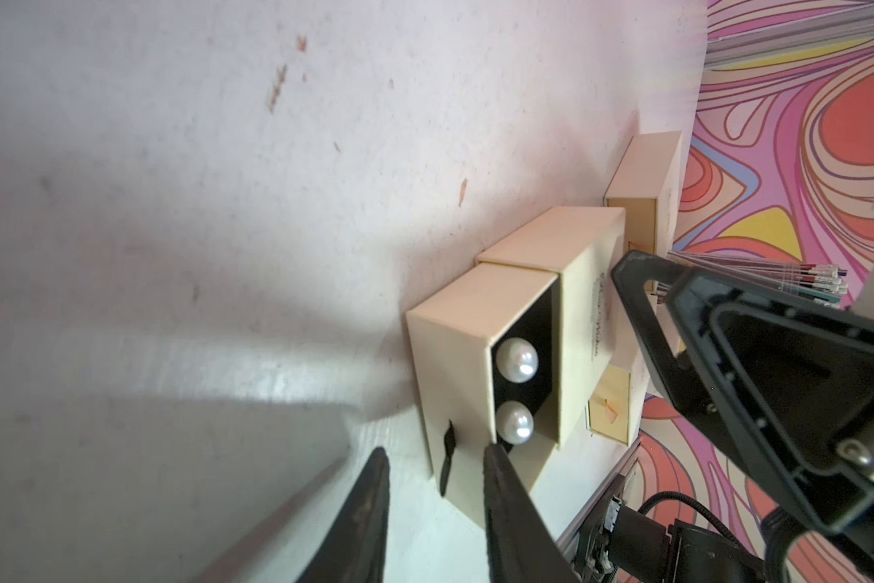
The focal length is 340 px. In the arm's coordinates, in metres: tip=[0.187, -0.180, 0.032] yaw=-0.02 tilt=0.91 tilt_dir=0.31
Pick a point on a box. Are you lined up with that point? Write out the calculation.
Box: pixel (644, 185)
Spot straight below the gripper: (382, 436)
Offset right in the image ~ 0.233 m
Offset up in the image ~ 0.080 m
Image right, in the arm's axes = (cos(yaw), sin(yaw)) = (cos(-0.02), sin(-0.02)) = (1.000, -0.020)
Image up, in the arm's axes = (-sin(yaw), cos(yaw)) = (0.020, 1.000)
Move = offset right * image right + offset up * image up = 0.233 * (1.000, -0.020) + 0.080 * (0.020, 1.000) = (0.235, 0.075) m
New position = tip + move = (0.187, -0.180) + (0.235, 0.075) = (0.422, -0.105) m
Distance to move = sqrt(0.235**2 + 0.075**2) = 0.247 m
Lined up (within 0.02 m)? 0.247 >= 0.02, so no
